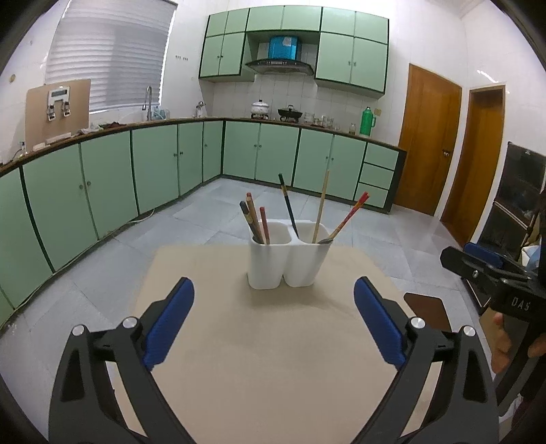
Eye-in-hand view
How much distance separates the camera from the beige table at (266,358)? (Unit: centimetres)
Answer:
Around 27.0 centimetres
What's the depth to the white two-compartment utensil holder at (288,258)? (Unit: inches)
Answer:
Around 14.4 inches
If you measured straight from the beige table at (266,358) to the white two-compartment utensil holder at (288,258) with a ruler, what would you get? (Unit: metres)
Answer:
Around 0.176 metres
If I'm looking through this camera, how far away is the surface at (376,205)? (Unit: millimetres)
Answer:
Around 2175 millimetres
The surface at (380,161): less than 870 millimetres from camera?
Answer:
No
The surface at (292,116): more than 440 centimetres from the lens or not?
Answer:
No
